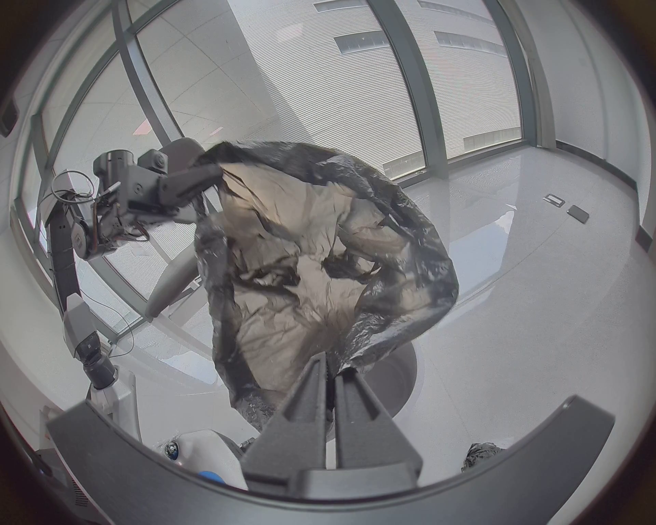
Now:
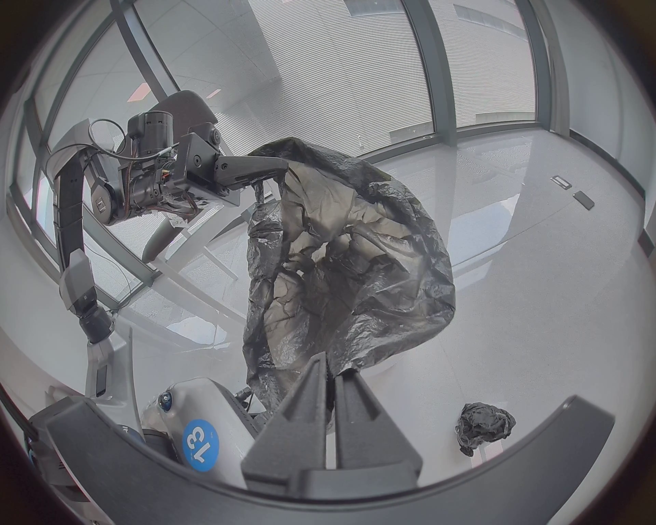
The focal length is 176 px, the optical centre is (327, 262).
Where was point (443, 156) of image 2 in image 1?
[437, 189]
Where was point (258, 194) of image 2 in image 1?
moved
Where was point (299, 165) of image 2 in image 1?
moved
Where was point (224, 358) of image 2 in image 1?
[227, 404]
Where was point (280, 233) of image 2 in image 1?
moved
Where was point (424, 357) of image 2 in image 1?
[429, 402]
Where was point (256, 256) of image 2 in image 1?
moved
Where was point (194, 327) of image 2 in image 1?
[195, 369]
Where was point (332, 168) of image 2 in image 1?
moved
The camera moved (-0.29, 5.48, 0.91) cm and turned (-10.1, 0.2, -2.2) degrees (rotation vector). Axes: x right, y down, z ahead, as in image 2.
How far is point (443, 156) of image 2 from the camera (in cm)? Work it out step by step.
Same point in image 1: (437, 189)
Lens distortion: too large to triangulate
Depth by eye: about 85.8 cm
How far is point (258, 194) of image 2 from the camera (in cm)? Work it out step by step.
Same point in image 1: it moved, so can't triangulate
Depth by eye: about 17.2 cm
